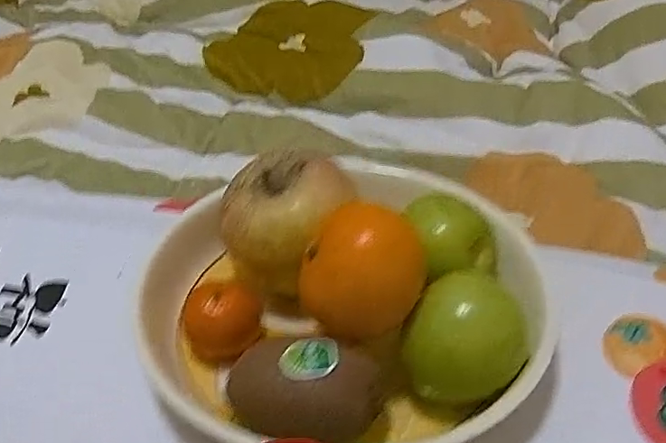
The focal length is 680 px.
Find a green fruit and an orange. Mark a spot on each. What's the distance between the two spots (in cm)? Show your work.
Green fruit: at (464, 347), depth ≈ 26.4 cm
Orange: at (363, 270), depth ≈ 26.5 cm
Gap across the image ≈ 5.1 cm
Depth gap = 26.5 - 26.4 = 0.1 cm
Total distance = √(gap across the image² + depth gap²) = √(5.1² + 0.1²) = 5.1 cm
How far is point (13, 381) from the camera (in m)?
0.325
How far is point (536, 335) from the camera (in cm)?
28.9
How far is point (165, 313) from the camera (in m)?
0.327
